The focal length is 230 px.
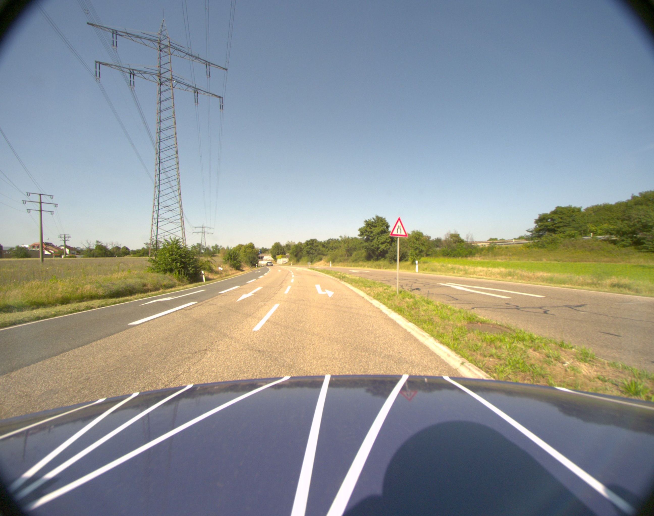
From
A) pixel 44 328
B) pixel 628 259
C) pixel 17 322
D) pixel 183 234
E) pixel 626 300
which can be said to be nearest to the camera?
pixel 44 328

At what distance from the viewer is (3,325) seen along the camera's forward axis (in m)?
6.58

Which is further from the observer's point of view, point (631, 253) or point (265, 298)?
point (631, 253)

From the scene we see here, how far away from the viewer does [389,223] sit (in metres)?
39.5

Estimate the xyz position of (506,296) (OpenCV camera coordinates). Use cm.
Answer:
(697, 141, 900)

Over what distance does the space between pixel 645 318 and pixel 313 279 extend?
55.6 feet

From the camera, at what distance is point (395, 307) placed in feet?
23.1

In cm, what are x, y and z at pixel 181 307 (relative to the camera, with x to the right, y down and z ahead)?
(-575, 182, 899)

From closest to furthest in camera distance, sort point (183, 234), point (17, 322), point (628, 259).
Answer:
point (17, 322)
point (628, 259)
point (183, 234)

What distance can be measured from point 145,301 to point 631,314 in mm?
17268

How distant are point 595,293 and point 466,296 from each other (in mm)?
4958

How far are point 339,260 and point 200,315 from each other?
159 feet

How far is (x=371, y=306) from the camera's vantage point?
7782mm

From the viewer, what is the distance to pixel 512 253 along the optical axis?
4559 cm

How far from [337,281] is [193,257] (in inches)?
563

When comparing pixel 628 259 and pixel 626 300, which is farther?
pixel 628 259

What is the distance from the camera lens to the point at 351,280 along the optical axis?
50.1 ft

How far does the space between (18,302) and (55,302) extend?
91cm

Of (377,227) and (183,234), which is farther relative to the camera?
(183,234)

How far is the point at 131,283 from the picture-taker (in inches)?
556

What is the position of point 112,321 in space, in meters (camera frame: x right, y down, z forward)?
(-6.68, 1.87, 7.09)

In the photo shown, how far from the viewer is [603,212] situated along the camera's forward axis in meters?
60.9

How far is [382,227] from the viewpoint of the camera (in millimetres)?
39355
